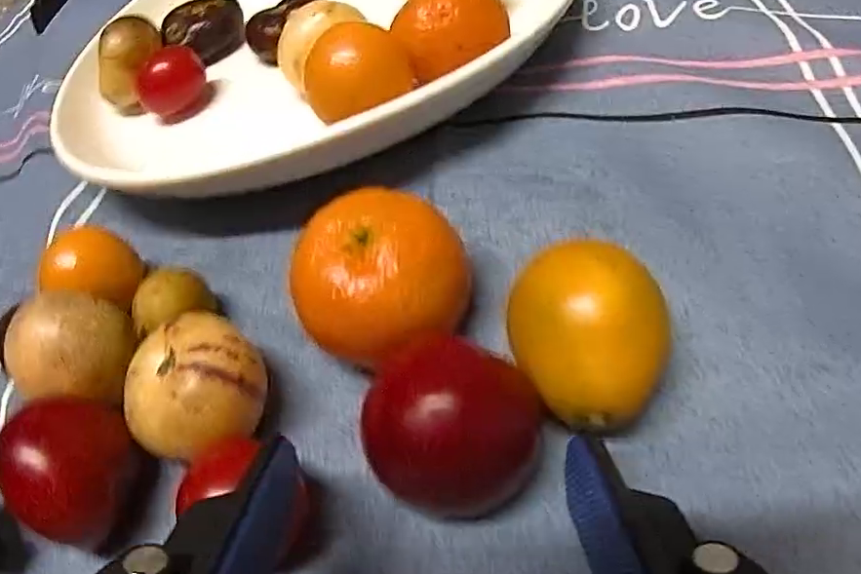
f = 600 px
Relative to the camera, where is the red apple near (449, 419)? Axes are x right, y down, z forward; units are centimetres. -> (0.3, 2.3, 10.9)
